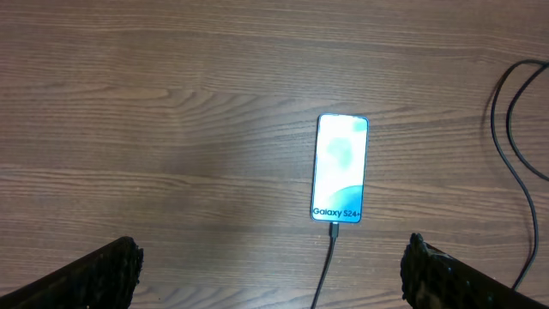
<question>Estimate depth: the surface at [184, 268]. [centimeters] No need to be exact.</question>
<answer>40 cm from the camera.</answer>
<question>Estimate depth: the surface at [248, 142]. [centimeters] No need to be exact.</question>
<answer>41 cm from the camera.</answer>
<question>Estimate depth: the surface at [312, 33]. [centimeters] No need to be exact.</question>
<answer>42 cm from the camera.</answer>
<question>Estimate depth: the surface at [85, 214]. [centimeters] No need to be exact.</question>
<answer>39 cm from the camera.</answer>
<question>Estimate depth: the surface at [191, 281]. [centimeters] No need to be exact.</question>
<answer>40 cm from the camera.</answer>
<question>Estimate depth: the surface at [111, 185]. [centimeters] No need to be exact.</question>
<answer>40 cm from the camera.</answer>
